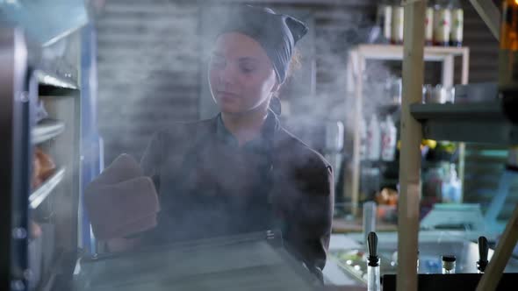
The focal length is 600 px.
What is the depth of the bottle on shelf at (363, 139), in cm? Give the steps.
Opposite edges: (364, 118), (363, 159)
True size ≈ 28.2 cm
Size in pixels = sqrt((364 - 363)^2 + (159 - 118)^2) = 41 px
Depth = focal length * true size / size in pixels = 600 * 28.2 / 41 = 412.7 cm
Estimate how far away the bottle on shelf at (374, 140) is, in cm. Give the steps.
Opposite edges: (375, 113), (373, 160)
True size ≈ 32.2 cm
Size in pixels = sqrt((375 - 373)^2 + (160 - 113)^2) = 47 px
Depth = focal length * true size / size in pixels = 600 * 32.2 / 47 = 411.1 cm
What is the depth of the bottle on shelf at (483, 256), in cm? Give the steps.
Opposite edges: (483, 236), (481, 272)
True size ≈ 9.1 cm
Size in pixels = sqrt((483 - 481)^2 + (272 - 236)^2) = 36 px
Depth = focal length * true size / size in pixels = 600 * 9.1 / 36 = 151.7 cm
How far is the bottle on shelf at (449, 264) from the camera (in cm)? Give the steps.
Opposite edges: (448, 255), (448, 273)
True size ≈ 4.7 cm
Size in pixels = 273 - 255 = 18 px
Depth = focal length * true size / size in pixels = 600 * 4.7 / 18 = 156.7 cm
